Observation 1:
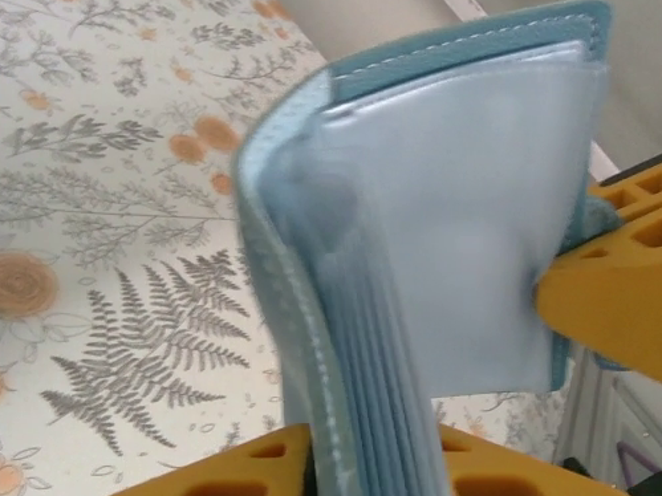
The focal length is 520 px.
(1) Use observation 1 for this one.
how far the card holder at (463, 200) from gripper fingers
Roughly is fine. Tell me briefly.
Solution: 6cm in a straight line.
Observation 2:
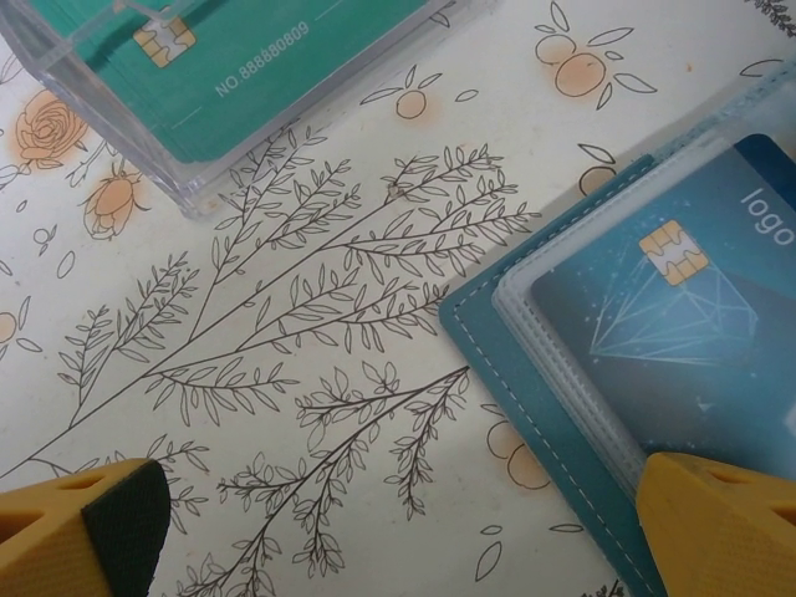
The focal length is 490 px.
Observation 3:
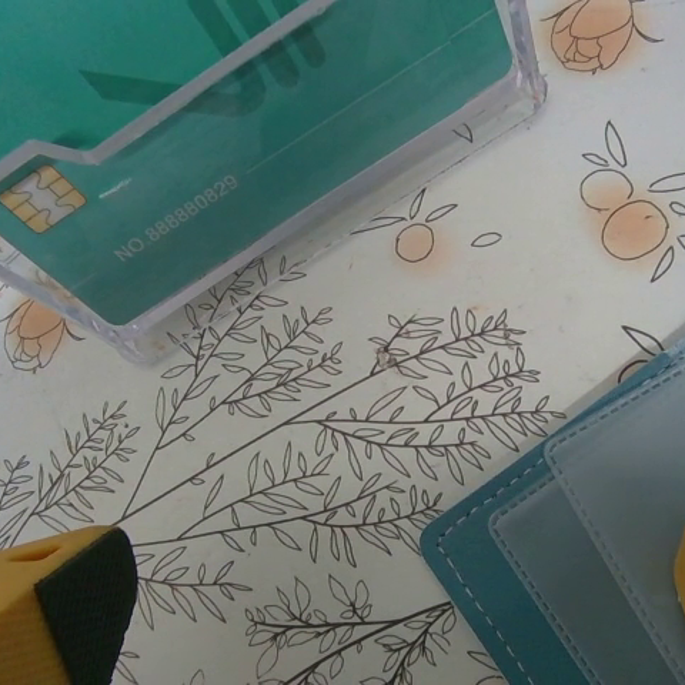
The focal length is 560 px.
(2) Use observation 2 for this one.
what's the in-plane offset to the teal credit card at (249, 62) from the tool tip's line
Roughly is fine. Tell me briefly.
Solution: 4cm left and 7cm up in the end effector's frame.
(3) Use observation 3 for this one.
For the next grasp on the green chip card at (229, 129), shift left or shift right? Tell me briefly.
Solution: Going by the photo, left.
